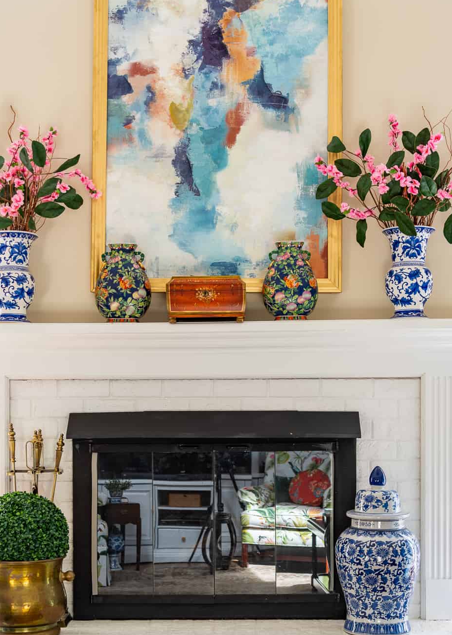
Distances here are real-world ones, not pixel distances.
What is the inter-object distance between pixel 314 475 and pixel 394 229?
0.99 metres

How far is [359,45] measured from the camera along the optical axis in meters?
3.30

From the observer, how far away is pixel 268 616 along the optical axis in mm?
3043

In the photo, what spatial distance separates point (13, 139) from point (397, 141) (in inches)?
60.5

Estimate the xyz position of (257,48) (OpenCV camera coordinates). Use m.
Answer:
(0.13, -1.08, 3.29)

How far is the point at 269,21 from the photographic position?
10.8 feet

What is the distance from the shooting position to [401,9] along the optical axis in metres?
3.30

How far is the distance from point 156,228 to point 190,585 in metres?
1.41

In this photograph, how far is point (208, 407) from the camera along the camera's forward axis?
10.4ft

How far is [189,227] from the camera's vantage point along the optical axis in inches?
127

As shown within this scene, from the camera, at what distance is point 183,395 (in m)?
3.17

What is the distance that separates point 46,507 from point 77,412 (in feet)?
1.39

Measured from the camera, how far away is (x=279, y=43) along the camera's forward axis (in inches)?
129

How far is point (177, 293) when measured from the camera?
2.98 meters

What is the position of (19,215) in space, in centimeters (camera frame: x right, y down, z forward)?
(-81, -40, 317)

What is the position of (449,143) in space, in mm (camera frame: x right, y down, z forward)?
(890, -691, 3243)

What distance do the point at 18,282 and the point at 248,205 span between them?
946 millimetres

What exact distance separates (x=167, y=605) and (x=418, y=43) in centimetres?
244
